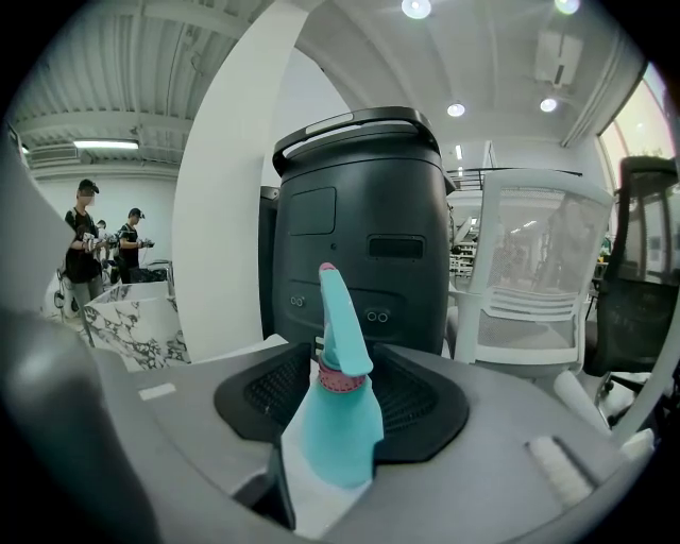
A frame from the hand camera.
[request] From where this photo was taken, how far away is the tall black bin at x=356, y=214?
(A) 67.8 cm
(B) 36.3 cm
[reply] (B)
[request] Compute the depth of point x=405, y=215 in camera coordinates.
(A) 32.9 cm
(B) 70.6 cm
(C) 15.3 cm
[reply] (A)
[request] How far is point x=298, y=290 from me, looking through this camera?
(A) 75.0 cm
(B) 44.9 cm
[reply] (B)
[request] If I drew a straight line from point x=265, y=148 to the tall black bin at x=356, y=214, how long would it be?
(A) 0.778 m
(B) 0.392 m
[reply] (B)
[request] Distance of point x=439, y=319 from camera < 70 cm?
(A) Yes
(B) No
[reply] (A)
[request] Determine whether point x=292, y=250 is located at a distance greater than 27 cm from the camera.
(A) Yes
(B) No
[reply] (A)
